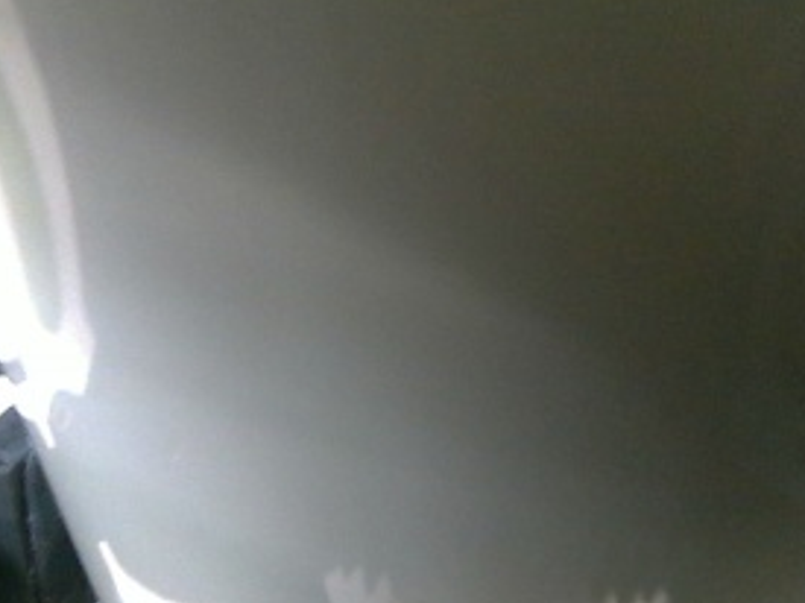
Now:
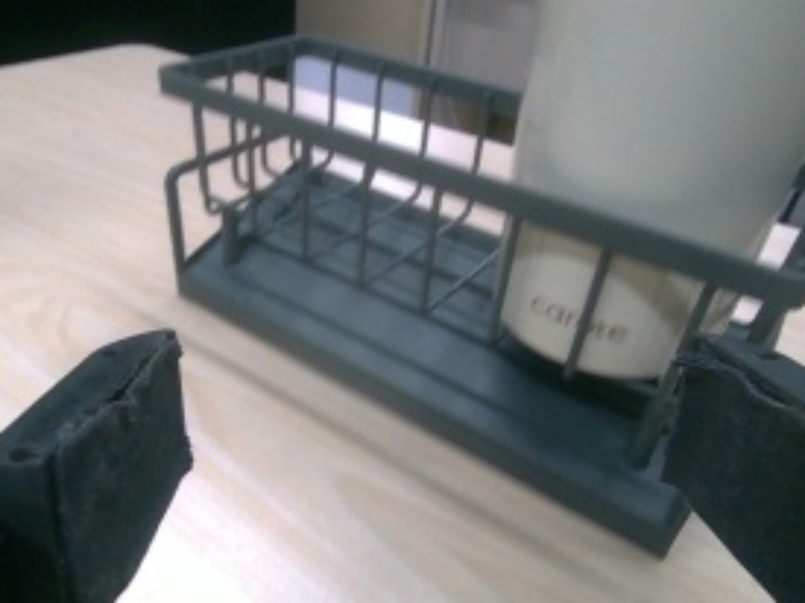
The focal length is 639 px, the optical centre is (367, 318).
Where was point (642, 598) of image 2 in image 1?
out of view
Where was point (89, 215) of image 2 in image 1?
out of view
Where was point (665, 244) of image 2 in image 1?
out of view
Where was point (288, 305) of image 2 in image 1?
out of view
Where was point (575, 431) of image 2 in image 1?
out of view
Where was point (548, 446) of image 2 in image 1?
out of view
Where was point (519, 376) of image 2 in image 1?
out of view
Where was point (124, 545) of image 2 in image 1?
on the gripper
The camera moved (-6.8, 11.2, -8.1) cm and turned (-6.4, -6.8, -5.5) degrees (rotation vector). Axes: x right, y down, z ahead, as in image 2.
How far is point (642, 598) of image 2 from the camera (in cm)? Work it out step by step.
Match in image 1: out of view, so can't triangulate
Depth by eye ~ 19.3 cm
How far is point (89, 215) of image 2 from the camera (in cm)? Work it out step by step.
Match in image 1: out of view, so can't triangulate
Depth by eye ~ 36.5 cm
